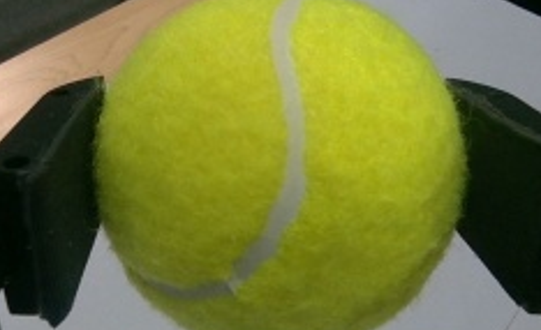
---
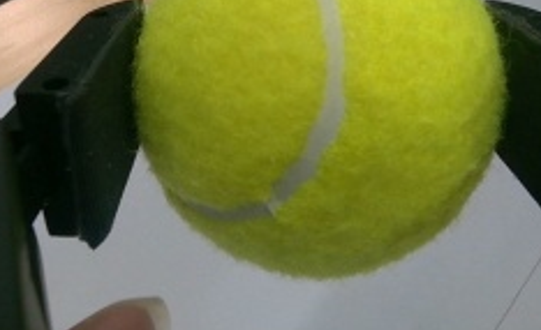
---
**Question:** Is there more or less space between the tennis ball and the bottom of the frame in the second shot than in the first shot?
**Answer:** more

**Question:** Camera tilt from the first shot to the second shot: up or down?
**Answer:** down

